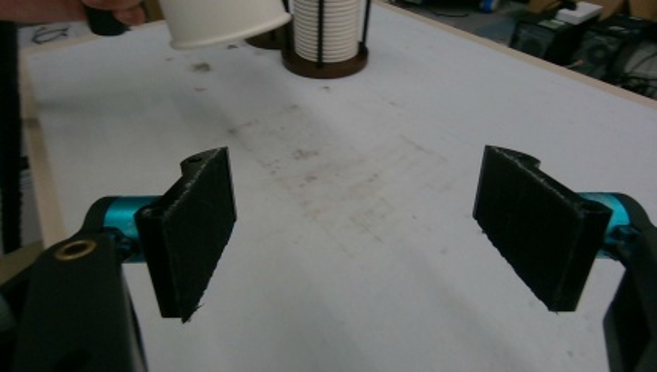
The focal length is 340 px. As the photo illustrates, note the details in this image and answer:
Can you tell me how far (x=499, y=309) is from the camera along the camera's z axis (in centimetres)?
18.8

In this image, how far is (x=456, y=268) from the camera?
8.15 inches

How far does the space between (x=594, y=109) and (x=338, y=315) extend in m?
0.344

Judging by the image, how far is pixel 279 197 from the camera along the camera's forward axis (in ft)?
0.815

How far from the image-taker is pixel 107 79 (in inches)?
14.89

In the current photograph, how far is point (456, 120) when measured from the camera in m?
0.325

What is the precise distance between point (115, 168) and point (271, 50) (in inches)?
9.94

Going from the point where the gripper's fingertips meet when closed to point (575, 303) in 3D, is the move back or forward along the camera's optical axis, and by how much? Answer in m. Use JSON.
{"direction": "back", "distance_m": 0.034}

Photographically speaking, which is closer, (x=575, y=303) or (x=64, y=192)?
(x=575, y=303)

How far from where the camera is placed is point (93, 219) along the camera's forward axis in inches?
3.14

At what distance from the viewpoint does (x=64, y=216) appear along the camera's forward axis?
0.235 meters

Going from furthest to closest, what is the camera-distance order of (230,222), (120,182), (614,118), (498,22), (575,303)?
(498,22)
(614,118)
(120,182)
(230,222)
(575,303)

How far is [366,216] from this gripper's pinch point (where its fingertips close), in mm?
127

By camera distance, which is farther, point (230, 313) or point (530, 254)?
point (230, 313)

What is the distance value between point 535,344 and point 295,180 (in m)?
0.182

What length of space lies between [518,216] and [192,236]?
0.085 metres

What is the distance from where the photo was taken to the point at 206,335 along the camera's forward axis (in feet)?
0.580

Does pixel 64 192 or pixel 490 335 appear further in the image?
pixel 64 192

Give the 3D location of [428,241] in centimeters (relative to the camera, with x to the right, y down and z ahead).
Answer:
(6.6, 3.6, 22.1)

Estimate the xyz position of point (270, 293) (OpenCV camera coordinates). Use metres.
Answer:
(-0.033, 0.062, 0.194)

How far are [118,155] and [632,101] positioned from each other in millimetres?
507

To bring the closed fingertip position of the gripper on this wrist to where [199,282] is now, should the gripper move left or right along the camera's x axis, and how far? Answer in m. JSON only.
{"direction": "left", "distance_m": 0.041}

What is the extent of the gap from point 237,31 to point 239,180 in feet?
0.366

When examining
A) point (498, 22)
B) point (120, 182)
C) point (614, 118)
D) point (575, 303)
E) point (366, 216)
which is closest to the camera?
point (575, 303)

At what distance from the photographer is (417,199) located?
249 mm

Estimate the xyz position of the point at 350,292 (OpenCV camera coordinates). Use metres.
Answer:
(0.013, 0.062, 0.195)

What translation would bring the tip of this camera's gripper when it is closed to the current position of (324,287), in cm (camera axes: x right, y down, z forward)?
(-1.1, 5.3, 8.5)
